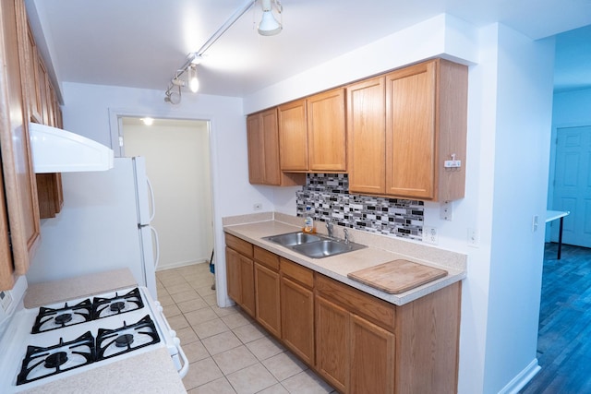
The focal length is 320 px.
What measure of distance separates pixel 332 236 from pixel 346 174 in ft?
1.88

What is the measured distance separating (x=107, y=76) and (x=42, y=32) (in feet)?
4.51

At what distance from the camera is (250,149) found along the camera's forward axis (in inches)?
141

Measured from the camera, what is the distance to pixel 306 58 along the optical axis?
7.63 ft

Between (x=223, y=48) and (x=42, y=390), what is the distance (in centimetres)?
192

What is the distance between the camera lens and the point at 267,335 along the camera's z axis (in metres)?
3.02

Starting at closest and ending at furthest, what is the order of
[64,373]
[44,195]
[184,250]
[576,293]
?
[64,373]
[44,195]
[576,293]
[184,250]

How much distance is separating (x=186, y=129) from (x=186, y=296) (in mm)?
2464

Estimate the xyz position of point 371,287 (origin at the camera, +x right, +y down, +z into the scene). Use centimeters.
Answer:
(41, 49, 176)

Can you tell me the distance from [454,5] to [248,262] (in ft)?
8.27

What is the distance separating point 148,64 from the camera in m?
2.34

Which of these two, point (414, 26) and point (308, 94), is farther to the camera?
point (308, 94)

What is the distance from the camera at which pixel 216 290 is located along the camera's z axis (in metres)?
3.69

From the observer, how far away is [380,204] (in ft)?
8.10

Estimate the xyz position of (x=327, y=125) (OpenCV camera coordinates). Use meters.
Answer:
(0.25, -0.56, 2.49)

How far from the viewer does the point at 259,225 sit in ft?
11.7

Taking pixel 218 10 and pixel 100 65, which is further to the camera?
pixel 100 65

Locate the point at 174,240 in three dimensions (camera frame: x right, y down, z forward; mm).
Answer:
(-1875, 670, 4988)

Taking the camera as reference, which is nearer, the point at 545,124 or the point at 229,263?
the point at 545,124

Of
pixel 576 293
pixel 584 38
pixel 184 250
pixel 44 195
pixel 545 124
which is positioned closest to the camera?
pixel 44 195

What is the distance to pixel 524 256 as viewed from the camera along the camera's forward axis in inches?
84.4

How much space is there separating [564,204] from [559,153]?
860mm

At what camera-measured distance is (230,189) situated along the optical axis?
141 inches
